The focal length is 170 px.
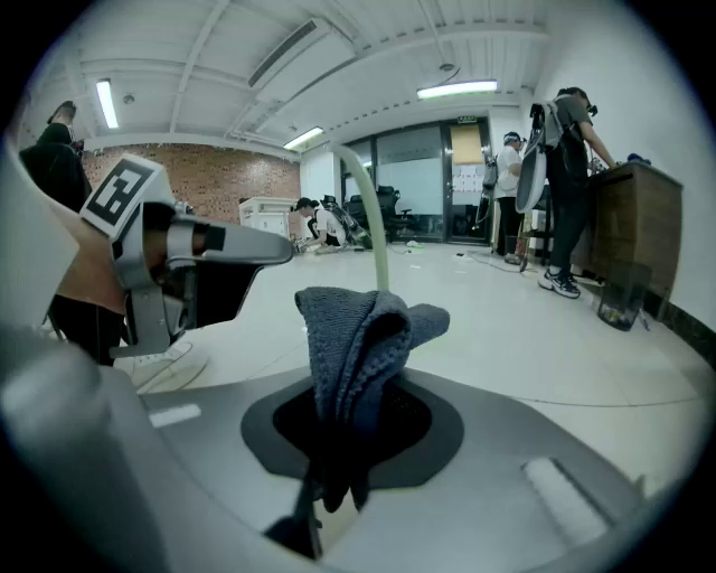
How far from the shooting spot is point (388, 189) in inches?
112.91

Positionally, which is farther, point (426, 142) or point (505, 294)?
point (426, 142)

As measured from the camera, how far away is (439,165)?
9.329 feet

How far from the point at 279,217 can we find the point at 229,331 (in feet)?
13.159

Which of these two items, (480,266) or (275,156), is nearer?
(480,266)

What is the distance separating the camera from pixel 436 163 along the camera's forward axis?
2861 millimetres

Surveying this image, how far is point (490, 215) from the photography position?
255.4 cm

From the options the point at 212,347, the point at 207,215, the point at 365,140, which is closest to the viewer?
the point at 212,347

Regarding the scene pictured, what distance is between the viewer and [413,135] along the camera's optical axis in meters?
2.927

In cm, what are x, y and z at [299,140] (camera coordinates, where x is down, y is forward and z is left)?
(-322.3, 312.3, 136.8)

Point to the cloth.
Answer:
(360, 336)

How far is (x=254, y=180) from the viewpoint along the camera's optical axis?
340.9 cm

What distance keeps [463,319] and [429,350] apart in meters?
0.210

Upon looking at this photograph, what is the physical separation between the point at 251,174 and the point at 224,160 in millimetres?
725

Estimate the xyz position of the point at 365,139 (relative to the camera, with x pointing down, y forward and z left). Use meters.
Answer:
(-3.507, 3.491, -0.166)

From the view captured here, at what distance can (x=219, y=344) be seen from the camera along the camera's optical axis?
14.71 inches

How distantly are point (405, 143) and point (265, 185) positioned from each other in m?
3.513

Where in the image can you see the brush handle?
[374, 229]

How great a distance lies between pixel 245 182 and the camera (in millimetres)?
3239
